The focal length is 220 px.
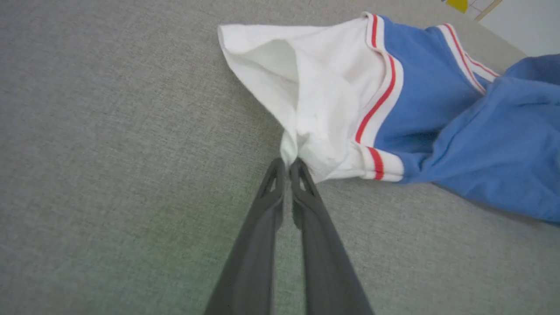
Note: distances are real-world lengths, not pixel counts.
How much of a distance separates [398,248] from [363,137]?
0.234 ft

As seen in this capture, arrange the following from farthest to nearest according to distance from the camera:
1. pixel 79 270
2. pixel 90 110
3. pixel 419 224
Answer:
pixel 419 224 → pixel 90 110 → pixel 79 270

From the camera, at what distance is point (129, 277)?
0.099 meters

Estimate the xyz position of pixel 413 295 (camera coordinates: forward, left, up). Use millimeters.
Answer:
(123, -80, -86)

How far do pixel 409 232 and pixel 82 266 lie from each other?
0.178 meters

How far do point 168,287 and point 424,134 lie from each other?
182 millimetres

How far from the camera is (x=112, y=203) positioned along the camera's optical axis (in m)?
0.106

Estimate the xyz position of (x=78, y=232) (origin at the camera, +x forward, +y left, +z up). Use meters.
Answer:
(0.099, 0.095, -0.039)

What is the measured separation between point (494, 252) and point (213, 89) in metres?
0.224

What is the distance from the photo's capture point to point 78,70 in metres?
0.123

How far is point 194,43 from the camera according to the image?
0.146 metres

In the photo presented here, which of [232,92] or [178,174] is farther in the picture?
[232,92]

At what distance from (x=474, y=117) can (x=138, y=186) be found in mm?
209

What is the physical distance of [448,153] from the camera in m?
0.136

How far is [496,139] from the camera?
0.144 metres

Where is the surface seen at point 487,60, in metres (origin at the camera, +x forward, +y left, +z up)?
(0.225, -0.230, 0.098)

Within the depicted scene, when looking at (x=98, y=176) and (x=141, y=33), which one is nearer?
(x=98, y=176)

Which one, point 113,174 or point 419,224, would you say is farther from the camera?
point 419,224

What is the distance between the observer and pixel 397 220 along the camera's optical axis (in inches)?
5.32

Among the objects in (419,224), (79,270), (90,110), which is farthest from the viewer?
(419,224)

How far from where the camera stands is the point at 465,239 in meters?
0.140

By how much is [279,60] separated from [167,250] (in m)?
0.119

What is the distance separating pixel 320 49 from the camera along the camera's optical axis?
153 millimetres
